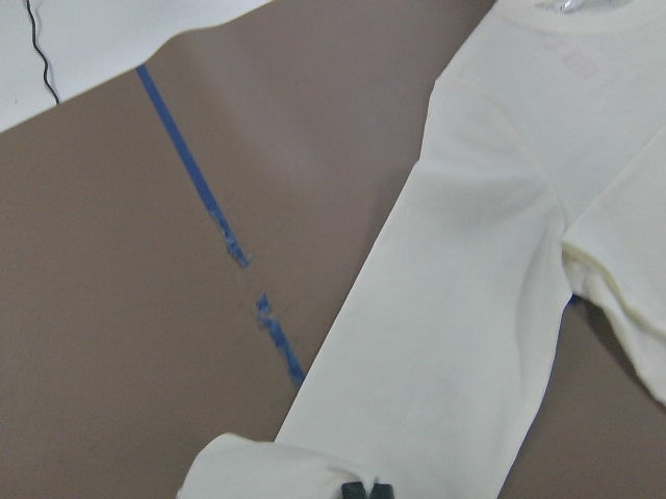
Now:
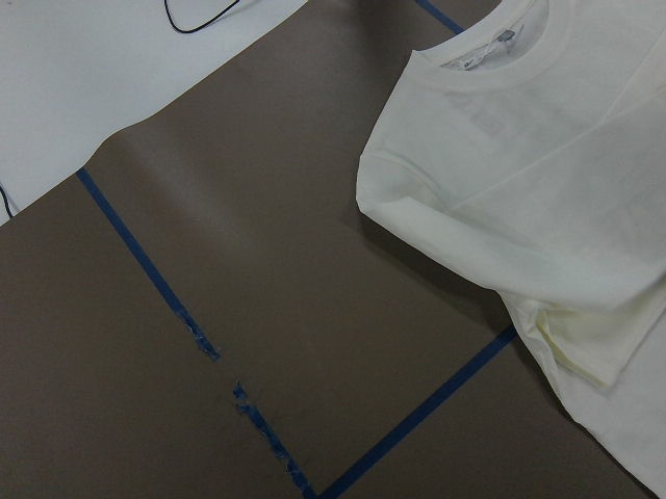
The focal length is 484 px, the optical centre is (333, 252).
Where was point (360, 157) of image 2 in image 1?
[434, 85]
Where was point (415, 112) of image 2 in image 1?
[501, 47]
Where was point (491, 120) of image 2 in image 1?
[586, 62]
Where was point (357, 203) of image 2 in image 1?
[424, 131]
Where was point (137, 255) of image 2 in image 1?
[181, 152]
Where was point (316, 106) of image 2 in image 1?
[394, 32]
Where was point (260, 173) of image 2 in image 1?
[324, 88]
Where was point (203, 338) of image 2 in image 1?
[235, 242]
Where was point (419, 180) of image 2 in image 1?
[498, 112]
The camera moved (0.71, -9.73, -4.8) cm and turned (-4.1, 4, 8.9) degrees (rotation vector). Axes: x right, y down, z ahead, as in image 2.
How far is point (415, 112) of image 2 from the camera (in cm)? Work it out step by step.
Match in image 1: (501, 47)
Lens distortion: small
Without the rotation = (501, 47) rotated by (4.1, -4, -8.9) degrees = (433, -12)
Parallax in y = -12 − 112 = -124 px
Pixels from centre = -12 − 252 = -264 px
Depth = (focal length × move down − pixels from centre × move ahead) / parallax = (484 × (-9.73) − (-264) × (-4.8)) / (-124) = (-4709.32 − 1267.2) / (-124) = -5976.52 / (-124) = 48.2 cm
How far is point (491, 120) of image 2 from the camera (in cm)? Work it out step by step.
Match in image 1: (586, 62)
Lens distortion: small
Without the rotation = (586, 62) rotated by (4.1, -4, -8.9) degrees = (517, -7)
Parallax in y = -7 − 120 = -127 px
Pixels from centre = -7 − 252 = -259 px
Depth = (focal length × move down − pixels from centre × move ahead) / parallax = (484 × (-9.73) − (-259) × (-4.8)) / (-127) = (-4709.32 − 1243.2) / (-127) = -5952.52 / (-127) = 46.9 cm
